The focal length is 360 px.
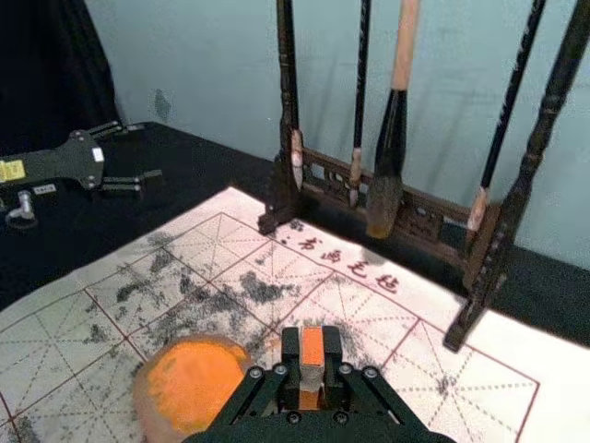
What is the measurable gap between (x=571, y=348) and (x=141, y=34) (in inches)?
33.45

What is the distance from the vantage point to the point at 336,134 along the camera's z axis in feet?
1.719

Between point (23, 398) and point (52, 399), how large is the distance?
25 mm

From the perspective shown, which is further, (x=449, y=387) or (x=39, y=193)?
(x=39, y=193)

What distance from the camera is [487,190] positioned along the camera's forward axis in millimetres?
271

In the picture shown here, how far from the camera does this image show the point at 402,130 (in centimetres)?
29.3

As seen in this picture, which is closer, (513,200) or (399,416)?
(399,416)

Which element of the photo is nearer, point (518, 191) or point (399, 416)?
point (399, 416)

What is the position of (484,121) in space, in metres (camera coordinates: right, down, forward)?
(0.205, -0.107, 0.385)

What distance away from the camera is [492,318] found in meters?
0.336

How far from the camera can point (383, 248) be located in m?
0.425

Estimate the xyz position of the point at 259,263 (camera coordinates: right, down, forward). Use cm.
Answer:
(-3.8, 4.9, 42.3)

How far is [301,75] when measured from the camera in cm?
51.7

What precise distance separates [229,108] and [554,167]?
50.3cm

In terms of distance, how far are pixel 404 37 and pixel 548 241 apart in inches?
11.36

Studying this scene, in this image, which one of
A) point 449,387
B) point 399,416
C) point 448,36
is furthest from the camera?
point 448,36

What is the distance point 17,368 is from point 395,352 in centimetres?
33.7

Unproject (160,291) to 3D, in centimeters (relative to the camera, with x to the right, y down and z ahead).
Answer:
(-14.3, 7.6, 39.4)

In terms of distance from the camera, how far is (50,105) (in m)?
0.855

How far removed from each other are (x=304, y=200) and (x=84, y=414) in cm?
32.7

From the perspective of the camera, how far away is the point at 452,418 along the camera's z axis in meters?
0.267

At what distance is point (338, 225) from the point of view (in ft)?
1.544

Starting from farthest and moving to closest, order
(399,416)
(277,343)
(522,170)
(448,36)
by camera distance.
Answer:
(448,36), (277,343), (522,170), (399,416)
